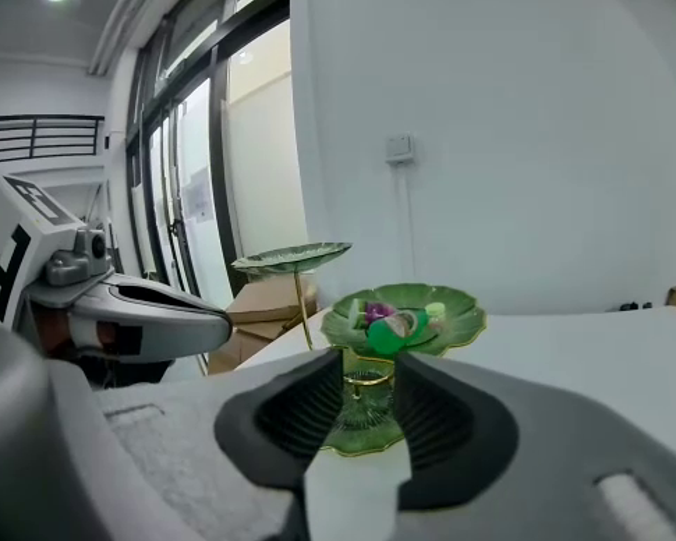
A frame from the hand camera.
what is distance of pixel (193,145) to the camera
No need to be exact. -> ~147 cm.
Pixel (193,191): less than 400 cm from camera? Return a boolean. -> True
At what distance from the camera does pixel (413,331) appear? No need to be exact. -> ~21 cm.
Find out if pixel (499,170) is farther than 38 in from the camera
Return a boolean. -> False
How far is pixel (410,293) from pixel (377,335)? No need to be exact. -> ~15 cm.
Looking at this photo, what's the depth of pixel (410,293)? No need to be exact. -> ~33 cm.
